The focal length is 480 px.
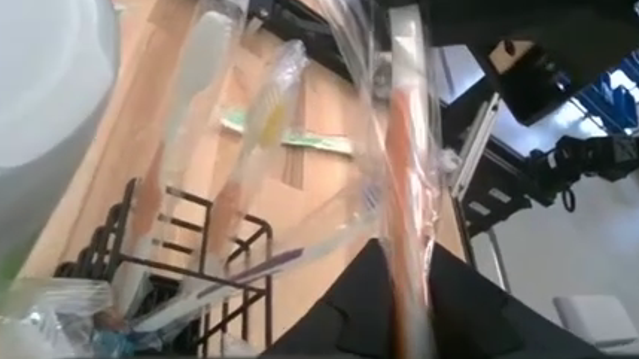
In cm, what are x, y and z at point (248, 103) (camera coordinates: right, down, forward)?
(-6.7, -7.2, 46.7)

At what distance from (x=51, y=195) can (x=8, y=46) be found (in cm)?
2.7

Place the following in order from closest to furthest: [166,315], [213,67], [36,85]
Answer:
[36,85]
[213,67]
[166,315]

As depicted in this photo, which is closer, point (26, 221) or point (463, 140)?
point (26, 221)

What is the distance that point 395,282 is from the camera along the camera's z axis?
0.264 ft

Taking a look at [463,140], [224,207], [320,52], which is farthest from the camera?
[463,140]

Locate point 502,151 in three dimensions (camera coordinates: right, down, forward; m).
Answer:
(0.298, -0.046, 0.760)

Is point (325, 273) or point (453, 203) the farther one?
point (453, 203)

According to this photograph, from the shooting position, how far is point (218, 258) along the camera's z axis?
9.44 inches

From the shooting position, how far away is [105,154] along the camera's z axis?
13.40 inches

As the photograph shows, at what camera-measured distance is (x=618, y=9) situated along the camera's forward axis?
0.116 m

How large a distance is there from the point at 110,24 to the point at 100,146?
10.15 inches

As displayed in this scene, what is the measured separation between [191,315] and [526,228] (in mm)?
2500

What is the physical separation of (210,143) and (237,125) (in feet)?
0.126

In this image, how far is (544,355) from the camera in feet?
0.183

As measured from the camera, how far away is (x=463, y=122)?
656 mm

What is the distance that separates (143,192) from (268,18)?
0.375 metres

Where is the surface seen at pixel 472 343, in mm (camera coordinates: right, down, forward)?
(20, 21, 62)

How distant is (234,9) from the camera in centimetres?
17.3

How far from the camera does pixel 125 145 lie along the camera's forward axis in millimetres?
355

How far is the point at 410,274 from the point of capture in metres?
0.082

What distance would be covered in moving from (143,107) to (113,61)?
30.0 cm

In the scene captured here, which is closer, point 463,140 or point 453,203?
point 453,203
